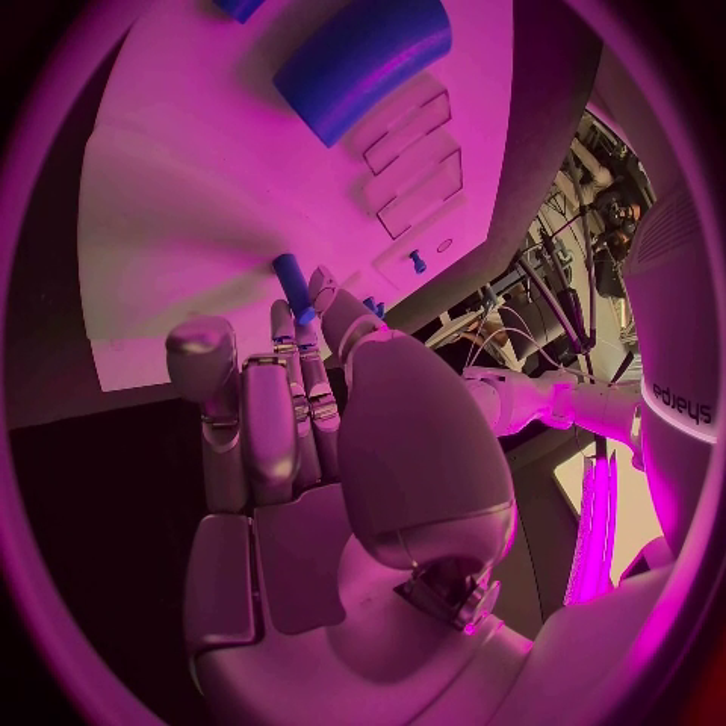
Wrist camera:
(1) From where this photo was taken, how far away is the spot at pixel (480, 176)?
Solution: 142 millimeters.
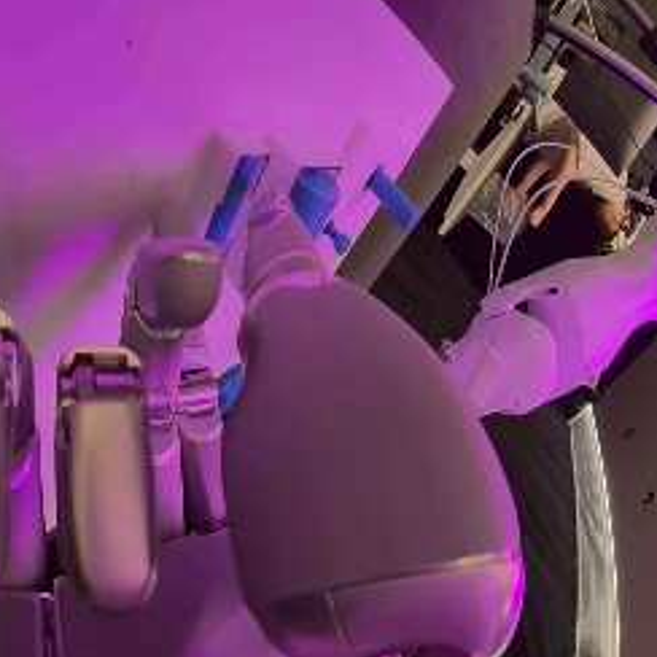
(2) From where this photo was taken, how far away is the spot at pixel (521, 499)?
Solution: 1672 millimeters.
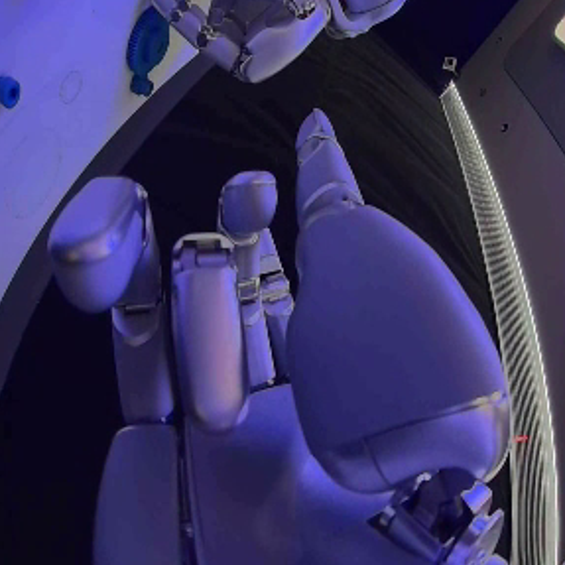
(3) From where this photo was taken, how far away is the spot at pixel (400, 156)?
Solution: 1383 millimeters.
